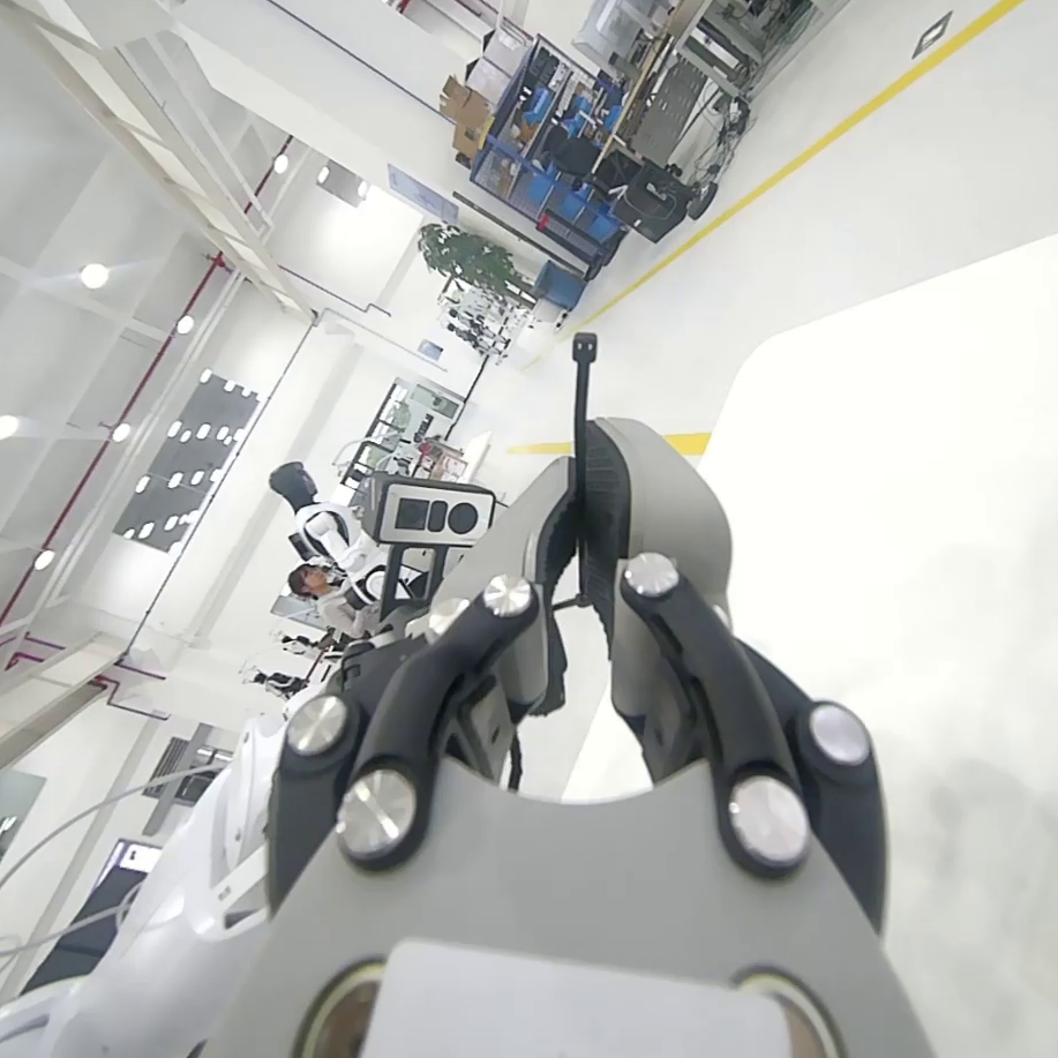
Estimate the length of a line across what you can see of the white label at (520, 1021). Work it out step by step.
Real size: about 3.5 cm
Opposite edges: (373, 1021), (783, 1021)
Apparent size = 783 - 373 = 410 px
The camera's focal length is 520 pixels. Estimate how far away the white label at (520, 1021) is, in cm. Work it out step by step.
Depth = focal length * real size / apparent size = 520 * 3.5 / 410 = 4.4 cm
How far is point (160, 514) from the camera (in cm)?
595.3
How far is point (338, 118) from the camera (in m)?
3.909
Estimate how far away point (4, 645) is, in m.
5.391
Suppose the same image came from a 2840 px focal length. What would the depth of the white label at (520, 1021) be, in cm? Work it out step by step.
Depth = focal length * real size / apparent size = 2840 * 3.5 / 410 = 24.2 cm
